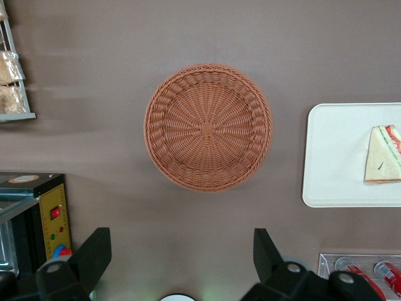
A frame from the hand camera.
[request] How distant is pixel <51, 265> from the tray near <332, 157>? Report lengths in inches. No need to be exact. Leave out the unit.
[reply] 25
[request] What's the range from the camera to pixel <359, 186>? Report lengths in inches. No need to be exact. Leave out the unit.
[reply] 25
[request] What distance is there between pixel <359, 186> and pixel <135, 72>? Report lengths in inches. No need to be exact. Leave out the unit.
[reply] 25
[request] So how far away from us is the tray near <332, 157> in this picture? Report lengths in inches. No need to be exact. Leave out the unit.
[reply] 24
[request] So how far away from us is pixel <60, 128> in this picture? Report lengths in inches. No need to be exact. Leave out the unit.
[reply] 24
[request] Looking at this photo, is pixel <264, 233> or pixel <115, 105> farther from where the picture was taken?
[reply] pixel <115, 105>
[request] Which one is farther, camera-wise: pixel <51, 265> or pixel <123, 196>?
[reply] pixel <123, 196>
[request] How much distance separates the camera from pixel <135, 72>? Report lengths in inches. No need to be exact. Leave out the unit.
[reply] 23
